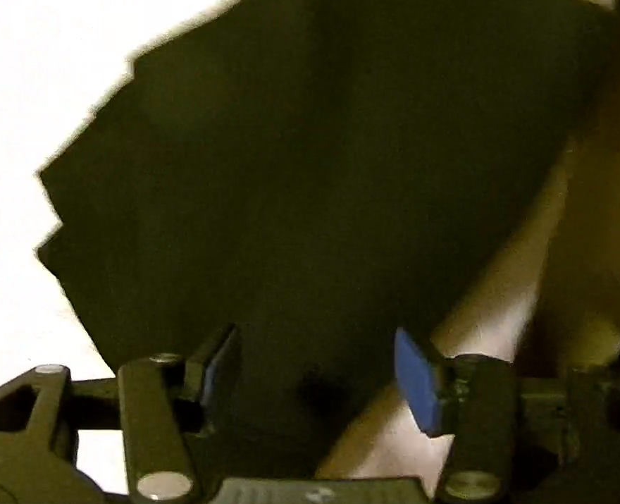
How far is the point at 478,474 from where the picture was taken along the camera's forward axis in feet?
0.216

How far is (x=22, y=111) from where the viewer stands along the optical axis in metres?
0.397

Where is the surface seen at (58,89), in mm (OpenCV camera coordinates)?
(-212, -134, 397)

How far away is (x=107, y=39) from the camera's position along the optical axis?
406 mm

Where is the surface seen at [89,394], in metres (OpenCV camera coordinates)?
(-0.044, 0.029, 0.097)

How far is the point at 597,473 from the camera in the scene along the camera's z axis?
0.061 m

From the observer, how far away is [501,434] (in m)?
0.076

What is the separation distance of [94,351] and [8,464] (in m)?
0.278

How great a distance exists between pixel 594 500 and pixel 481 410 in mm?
29

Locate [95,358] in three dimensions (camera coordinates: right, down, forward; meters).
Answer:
(-0.138, 0.069, 0.319)

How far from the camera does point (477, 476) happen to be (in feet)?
0.215

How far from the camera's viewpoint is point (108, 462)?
0.984ft

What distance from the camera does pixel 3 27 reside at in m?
0.442

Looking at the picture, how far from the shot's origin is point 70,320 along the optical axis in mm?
330
